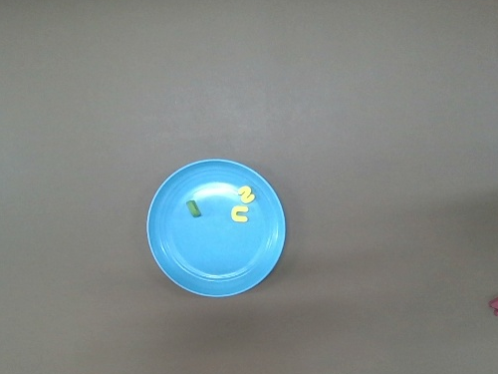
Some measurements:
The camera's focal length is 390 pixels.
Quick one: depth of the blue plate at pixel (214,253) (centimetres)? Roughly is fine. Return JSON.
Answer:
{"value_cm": 57}
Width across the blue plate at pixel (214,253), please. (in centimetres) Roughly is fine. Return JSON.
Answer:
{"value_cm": 20}
